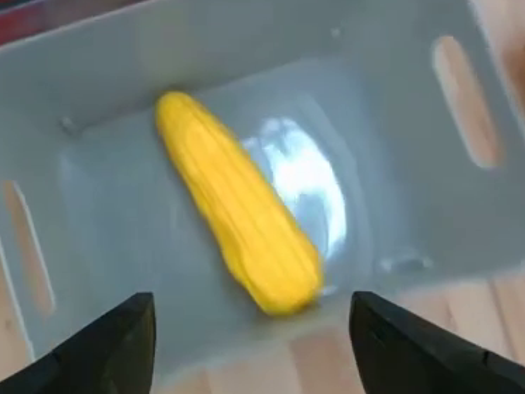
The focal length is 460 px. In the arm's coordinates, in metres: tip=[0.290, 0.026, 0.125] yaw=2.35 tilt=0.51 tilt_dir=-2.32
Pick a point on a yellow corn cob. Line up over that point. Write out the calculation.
Yellow corn cob: pixel (272, 259)
Spot straight below the gripper: (237, 312)
Gap right in the image ≈ 0.015 m
Gap up in the image ≈ 0.023 m
Image right, in the arm's axes = (cos(yaw), sin(yaw)) = (cos(2.35), sin(2.35)) = (-0.703, 0.711)
Image up, in the arm's axes = (-sin(yaw), cos(yaw)) = (-0.711, -0.703)
Move = gap right × image right + gap up × image up = 0.015 × (-0.703, 0.711) + 0.023 × (-0.711, -0.703) = (-0.027, -0.006) m
Target = tip + move = (0.290, 0.026) + (-0.027, -0.006) = (0.263, 0.020) m
Distance to move = √((-0.027)² + (-0.006)²) = 0.028 m
Lined up before the move (within 0.02 m)? 0.028 ≥ 0.02, so no
